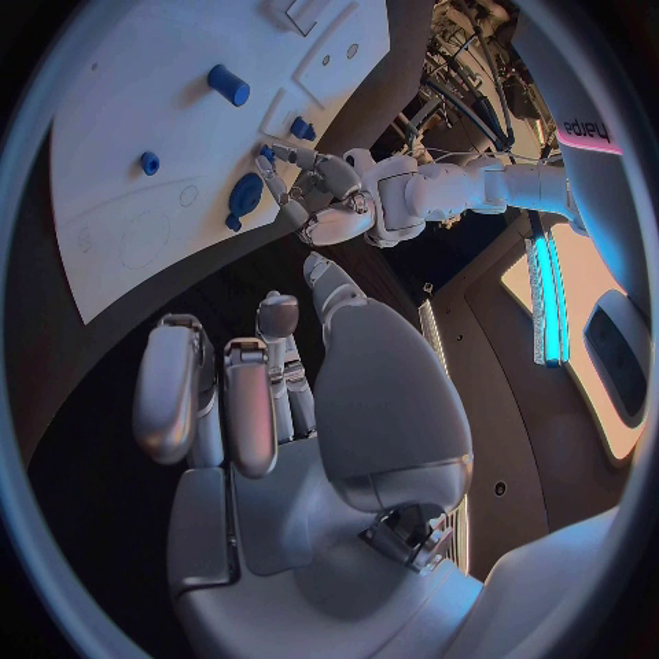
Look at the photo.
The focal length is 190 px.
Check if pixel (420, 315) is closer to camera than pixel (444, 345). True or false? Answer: false
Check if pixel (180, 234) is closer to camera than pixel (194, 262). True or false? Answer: true
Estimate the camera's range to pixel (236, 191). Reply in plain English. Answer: Its depth is about 21.7 centimetres.
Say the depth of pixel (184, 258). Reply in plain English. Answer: It's about 22.3 centimetres away.
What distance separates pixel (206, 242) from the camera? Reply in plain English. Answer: Looks like 24.3 centimetres.
